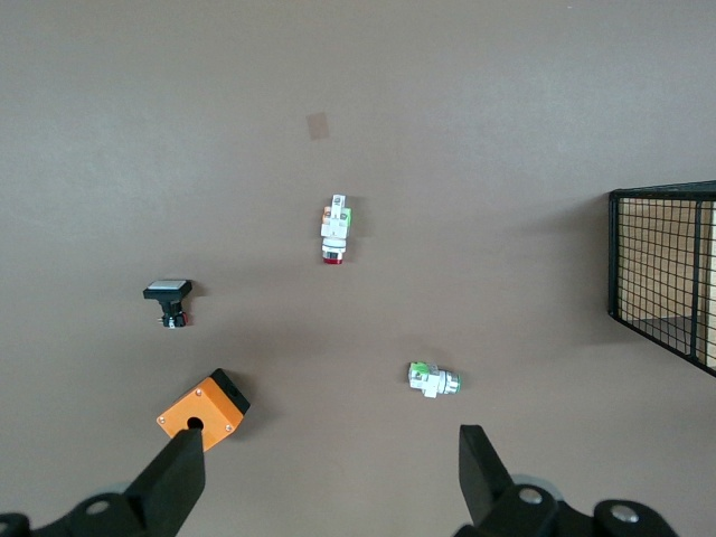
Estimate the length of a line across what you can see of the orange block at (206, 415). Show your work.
Actual span ≈ 7.3 cm
Opposite edges: (187, 392), (225, 438)
Span in the image = √((225 − 187)² + (438 − 392)²) = 60 px
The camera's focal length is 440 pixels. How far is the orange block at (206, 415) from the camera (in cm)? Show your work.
Depth = focal length × actual span / span in the image = 440 × 7.3 / 60 = 53.5 cm
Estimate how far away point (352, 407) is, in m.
0.595
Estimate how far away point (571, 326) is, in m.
0.552
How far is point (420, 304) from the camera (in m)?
0.561
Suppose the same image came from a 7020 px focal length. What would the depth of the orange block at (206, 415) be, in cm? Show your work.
Depth = focal length × actual span / span in the image = 7020 × 7.3 / 60 = 854.1 cm
